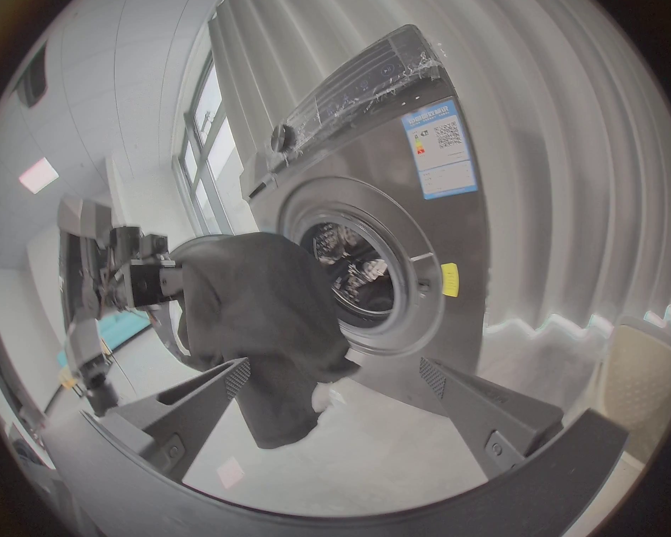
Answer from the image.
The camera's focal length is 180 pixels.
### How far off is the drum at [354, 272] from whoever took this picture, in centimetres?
The depth is 79.2 centimetres.

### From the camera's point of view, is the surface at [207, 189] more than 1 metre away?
yes

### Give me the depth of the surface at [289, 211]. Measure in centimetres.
Approximately 42.4 centimetres.

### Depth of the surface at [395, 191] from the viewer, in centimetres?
The camera is 23.9 centimetres from the surface at [395, 191].

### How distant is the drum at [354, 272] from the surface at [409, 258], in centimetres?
It's about 51.2 centimetres.

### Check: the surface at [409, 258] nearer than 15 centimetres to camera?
no

